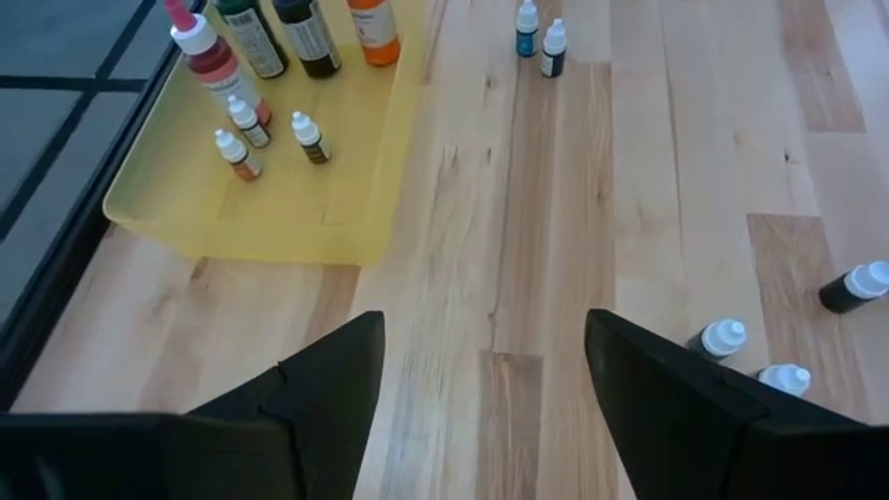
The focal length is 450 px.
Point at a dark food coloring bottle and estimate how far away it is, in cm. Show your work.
Pixel: (859, 286)
Edge pixels: (849, 272), (864, 304)
Size in the image = √((864 - 849)² + (304 - 272)²) = 35 px
True size ≈ 2.0 cm
Depth = focal length · true size / size in the image = 450 · 2.0 / 35 = 25.7 cm
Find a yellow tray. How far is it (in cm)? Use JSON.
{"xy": [310, 214], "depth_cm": 34.8}
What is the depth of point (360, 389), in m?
0.087
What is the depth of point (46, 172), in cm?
159.3
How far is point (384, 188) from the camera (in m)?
0.306
